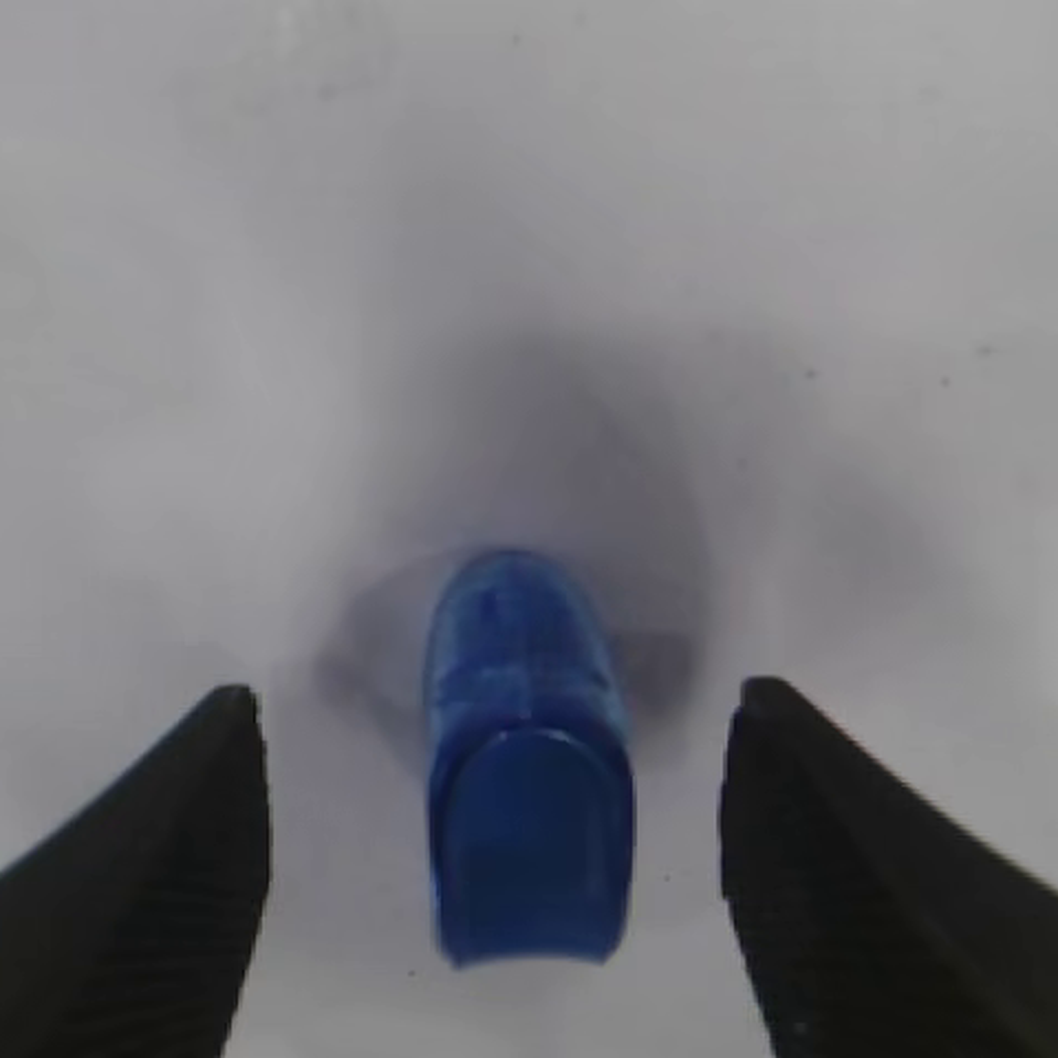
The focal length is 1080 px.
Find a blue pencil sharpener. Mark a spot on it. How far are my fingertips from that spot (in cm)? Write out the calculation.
Where the fingertips would meet: pixel (489, 715), depth ≈ 12.1 cm
Blue pencil sharpener: pixel (525, 750), depth ≈ 9.6 cm
Ahead = object depth - fingertip depth = 9.6 - 12.1 = -2.5 cm
Right of the fingertips ≈ 0.3 cm
Down from the fingertips ≈ -0.2 cm
Total distance = √(ahead² + right² + down²) = √((-2.5)² + 0.3² + (-0.2)²) = 2.5 cm
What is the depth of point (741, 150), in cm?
11.3
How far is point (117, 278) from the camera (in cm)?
11.5
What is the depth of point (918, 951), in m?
0.072
